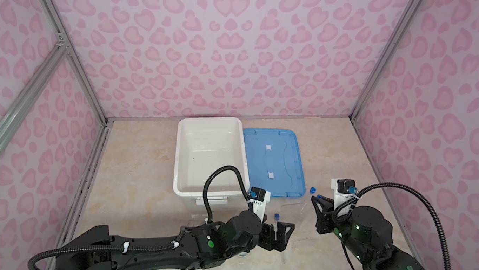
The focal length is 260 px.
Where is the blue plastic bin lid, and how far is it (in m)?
(274, 165), 1.063 m
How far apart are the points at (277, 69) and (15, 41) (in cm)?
88.9
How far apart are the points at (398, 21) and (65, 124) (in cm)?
126.5
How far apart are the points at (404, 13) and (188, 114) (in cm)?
90.4
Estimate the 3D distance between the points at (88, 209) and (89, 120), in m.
0.422
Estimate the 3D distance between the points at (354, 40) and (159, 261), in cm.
99.5
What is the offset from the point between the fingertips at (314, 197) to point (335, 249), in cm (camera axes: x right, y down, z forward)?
11.2, 19.6, 11.8
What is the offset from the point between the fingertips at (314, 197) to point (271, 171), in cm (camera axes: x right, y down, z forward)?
-5.5, -3.7, 30.4
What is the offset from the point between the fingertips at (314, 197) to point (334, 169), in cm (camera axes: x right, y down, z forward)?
19.8, -4.3, 31.4
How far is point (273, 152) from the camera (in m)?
1.095
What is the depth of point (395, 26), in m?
0.934
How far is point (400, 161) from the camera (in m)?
0.979
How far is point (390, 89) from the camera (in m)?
1.022
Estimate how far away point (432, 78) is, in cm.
83.3
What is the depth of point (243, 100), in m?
1.193
